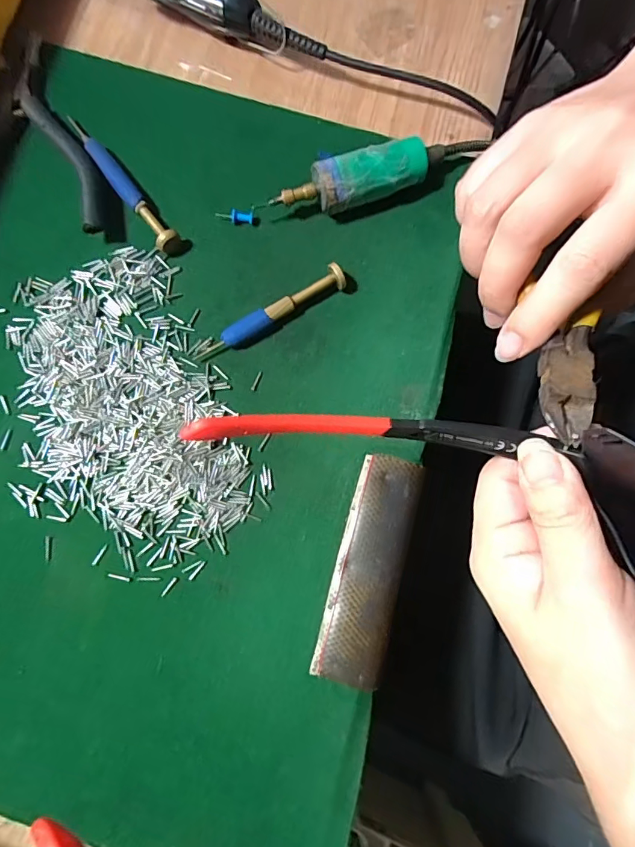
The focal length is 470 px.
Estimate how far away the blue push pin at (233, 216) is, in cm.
28.8
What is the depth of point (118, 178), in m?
0.281
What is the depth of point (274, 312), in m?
0.268
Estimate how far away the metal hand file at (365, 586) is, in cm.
25.3
